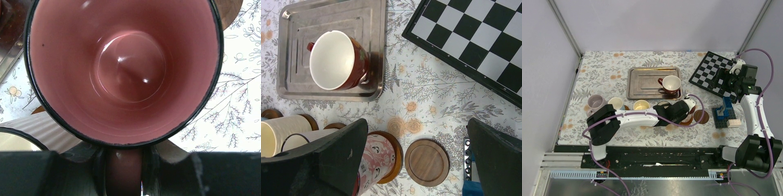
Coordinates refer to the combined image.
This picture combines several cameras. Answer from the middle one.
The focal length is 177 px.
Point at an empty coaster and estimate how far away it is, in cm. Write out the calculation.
Location: (426, 163)
Opposite edges: (404, 162), (449, 162)
Apparent size = 449 - 404 = 45 px
Real size ~ 8.9 cm
Depth = focal length * real size / apparent size = 177 * 8.9 / 45 = 35.0 cm
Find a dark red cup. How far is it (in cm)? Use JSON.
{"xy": [337, 61], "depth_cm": 38.5}
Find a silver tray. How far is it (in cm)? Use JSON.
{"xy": [325, 21], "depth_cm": 44.4}
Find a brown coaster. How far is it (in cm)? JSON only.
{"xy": [400, 152], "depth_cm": 35.4}
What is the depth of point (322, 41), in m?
0.342
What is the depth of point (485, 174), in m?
0.110
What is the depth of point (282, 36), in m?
0.499
